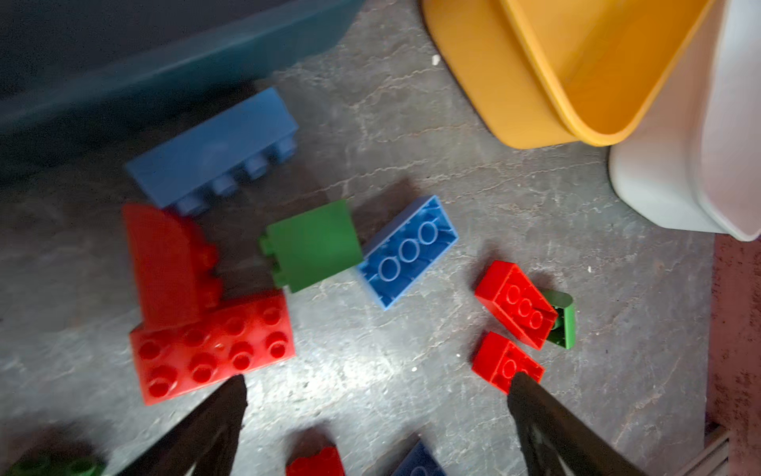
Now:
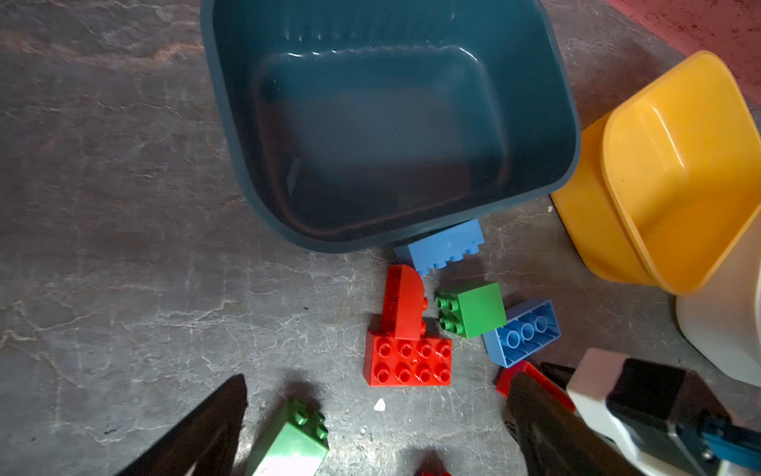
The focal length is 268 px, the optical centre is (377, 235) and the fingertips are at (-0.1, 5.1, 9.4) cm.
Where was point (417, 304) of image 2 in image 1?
[183, 265]
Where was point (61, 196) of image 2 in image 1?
out of view
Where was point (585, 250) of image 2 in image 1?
[489, 112]
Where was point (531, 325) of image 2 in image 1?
[414, 239]
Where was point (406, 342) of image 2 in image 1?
[184, 327]
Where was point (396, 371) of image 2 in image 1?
[189, 369]
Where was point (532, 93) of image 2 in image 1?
out of view
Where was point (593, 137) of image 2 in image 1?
out of view
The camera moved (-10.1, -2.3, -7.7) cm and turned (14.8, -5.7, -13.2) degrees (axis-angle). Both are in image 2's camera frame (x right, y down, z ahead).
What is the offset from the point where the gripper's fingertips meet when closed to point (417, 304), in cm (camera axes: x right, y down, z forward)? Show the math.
Match in image 1: (183, 265)
Lens distortion: small
Corrected for the turn = (183, 265) rotated by (-14.8, 5.7, 13.2) degrees = (205, 291)
Shift in x = 205 - 417 = -212 px
Pixels from centre = 205 - 377 = -172 px
Depth = (focal length * move right - pixels from centre * move ahead) / shift = (268 * (-10.1) - (-172) * (-7.7)) / (-212) = (-2706.8 - 1324.4) / (-212) = -4031.2 / (-212) = 19.0 cm
Right of the camera: about 2.8 cm
Down from the camera: about 4.6 cm
Offset = (right, down, depth) - fingertips = (2.8, 4.6, 19.0) - (-0.1, 5.1, 9.4) = (2.9, -0.5, 9.6) cm
Between the fingers? no
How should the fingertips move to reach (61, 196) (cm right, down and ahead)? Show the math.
Match in image 1: out of view, so can't triangulate
Estimated depth: about 16.0 cm
Right of the camera: about -19.0 cm
Down from the camera: about -2.2 cm
Offset = (right, down, depth) - fingertips = (-19.0, -2.2, 16.0) - (-0.1, 5.1, 9.4) = (-18.9, -7.3, 6.6) cm
Between the fingers? no
